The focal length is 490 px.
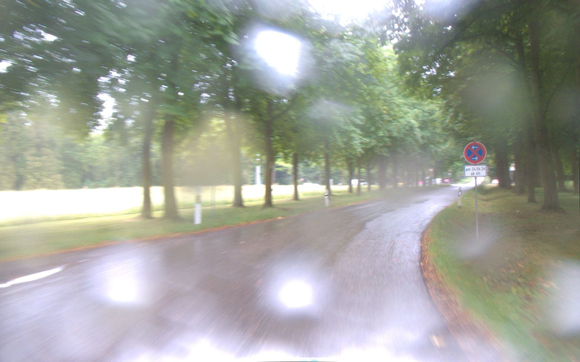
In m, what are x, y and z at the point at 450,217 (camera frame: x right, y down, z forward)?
(5.83, 1.42, 18.31)

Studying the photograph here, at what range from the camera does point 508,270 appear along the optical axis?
9.72 metres

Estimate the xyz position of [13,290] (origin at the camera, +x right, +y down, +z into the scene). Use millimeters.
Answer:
(-3694, 1416, 6406)

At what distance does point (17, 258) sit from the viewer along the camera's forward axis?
918 cm

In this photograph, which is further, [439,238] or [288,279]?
[439,238]

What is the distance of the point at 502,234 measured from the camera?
15258 millimetres

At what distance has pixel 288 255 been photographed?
9585 mm

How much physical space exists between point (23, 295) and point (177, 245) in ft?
15.1

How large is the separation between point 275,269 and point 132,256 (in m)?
2.92

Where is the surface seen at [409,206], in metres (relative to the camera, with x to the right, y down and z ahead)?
(5.64, 1.35, 24.07)

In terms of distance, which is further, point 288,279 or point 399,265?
point 399,265

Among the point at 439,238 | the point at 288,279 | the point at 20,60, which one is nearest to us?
the point at 288,279

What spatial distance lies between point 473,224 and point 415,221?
336cm

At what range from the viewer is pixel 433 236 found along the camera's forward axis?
12570 mm

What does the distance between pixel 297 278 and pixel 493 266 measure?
523cm

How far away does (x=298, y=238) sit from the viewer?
39.6 feet

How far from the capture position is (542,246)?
11361 millimetres

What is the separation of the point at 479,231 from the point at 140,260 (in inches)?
498

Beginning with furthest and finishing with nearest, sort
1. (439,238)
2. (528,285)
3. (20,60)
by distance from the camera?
1. (20,60)
2. (439,238)
3. (528,285)

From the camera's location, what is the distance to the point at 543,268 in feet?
30.4

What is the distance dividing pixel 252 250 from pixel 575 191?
40.0 meters

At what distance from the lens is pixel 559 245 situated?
1134 centimetres

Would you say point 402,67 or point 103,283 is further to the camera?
point 402,67
